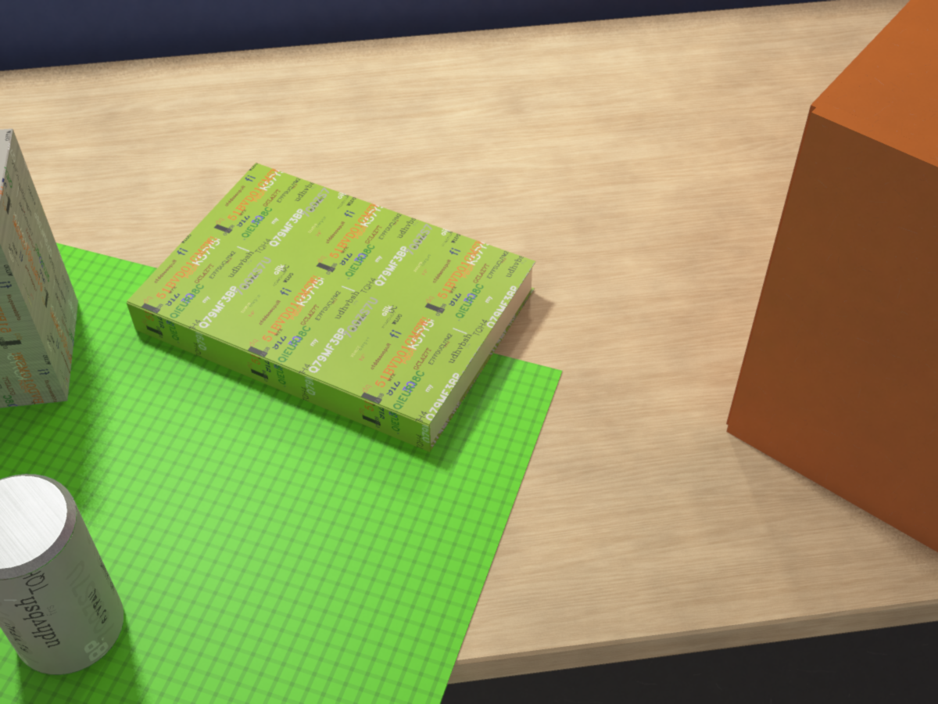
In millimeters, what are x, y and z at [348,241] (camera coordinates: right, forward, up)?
(-92, 907, 84)

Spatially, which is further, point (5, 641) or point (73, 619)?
point (5, 641)

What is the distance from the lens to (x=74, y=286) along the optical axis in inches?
36.22

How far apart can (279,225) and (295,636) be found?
13.06 inches

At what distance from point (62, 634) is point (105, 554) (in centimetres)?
9.5

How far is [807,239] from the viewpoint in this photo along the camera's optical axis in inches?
26.47

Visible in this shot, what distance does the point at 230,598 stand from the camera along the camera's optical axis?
74.7 cm

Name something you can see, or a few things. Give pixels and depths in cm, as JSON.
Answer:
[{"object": "can", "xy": [52, 580], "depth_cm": 64.1}]

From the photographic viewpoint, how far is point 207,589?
0.751 metres

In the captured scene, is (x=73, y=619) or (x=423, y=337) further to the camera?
(x=423, y=337)

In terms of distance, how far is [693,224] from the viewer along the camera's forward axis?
961 mm

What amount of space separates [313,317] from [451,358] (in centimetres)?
10.7

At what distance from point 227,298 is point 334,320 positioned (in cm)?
8.3

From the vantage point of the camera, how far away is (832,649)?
1602 millimetres

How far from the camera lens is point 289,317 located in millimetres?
857

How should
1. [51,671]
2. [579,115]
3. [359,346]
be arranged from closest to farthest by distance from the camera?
[51,671] < [359,346] < [579,115]

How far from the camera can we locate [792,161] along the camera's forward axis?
3.314ft

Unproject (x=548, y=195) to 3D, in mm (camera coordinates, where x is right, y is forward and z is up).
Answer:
(65, 984, 128)
